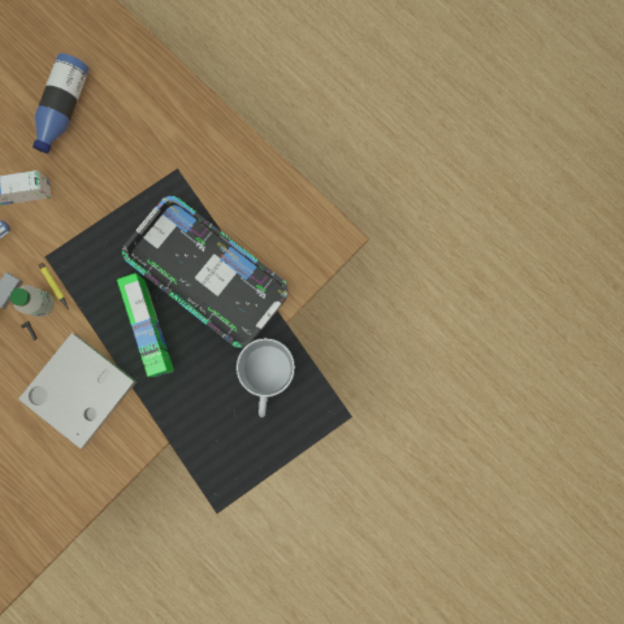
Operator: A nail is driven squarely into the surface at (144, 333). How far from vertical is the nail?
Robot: About 1°
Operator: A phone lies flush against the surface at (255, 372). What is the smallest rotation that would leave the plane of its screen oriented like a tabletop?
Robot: About 0°
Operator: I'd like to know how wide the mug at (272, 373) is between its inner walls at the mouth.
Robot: About 9.0 cm
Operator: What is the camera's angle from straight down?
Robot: About 7°
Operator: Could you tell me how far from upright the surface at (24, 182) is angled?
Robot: About 89°
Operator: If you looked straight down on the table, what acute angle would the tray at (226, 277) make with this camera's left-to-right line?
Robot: About 38°
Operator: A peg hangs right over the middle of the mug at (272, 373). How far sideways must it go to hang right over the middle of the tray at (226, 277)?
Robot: About 20.6 cm
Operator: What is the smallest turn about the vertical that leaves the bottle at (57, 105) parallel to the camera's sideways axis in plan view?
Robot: About 73°
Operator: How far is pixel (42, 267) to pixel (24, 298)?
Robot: About 11.3 cm
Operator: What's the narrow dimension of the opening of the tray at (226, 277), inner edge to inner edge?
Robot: About 13.3 cm
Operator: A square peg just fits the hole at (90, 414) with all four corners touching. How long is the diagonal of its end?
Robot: About 2.4 cm
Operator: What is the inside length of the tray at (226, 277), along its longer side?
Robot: About 27.1 cm
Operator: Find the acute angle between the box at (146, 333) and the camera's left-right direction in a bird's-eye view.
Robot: About 71°
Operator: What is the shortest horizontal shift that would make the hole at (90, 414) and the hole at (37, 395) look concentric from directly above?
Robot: About 9.9 cm
